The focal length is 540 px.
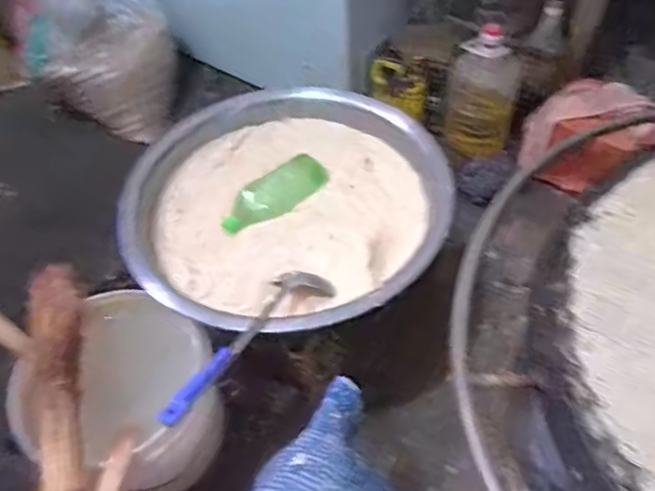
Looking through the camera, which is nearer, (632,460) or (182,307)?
(632,460)

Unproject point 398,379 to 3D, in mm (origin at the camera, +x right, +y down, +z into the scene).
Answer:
(138, 261, 1043)

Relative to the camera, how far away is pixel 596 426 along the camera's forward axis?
48.3 centimetres

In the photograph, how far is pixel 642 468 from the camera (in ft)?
1.500

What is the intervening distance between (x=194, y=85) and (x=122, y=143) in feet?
0.915

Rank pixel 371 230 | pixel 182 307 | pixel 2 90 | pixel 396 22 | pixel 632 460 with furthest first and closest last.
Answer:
pixel 2 90 > pixel 396 22 > pixel 371 230 > pixel 182 307 > pixel 632 460

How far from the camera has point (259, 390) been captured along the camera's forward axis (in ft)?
3.024

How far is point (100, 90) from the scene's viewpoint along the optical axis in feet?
4.866

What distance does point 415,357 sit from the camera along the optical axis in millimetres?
1046

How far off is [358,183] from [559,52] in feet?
2.287

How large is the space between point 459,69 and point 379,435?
0.850 metres

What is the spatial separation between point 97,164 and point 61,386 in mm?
1083

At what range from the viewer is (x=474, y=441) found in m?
0.508

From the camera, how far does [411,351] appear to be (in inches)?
41.20

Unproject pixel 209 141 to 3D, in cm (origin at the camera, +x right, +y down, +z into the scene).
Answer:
(-22.3, -19.6, 101.8)

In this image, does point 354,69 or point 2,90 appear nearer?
point 354,69

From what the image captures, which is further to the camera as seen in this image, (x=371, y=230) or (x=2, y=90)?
(x=2, y=90)

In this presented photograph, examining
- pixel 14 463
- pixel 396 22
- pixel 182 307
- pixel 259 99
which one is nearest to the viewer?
pixel 14 463

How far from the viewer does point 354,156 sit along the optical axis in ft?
3.314

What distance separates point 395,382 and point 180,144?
610 mm

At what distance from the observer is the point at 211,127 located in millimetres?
1032

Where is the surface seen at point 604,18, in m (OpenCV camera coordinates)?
(0.629, -0.517, 1.222)

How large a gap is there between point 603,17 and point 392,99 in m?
0.510
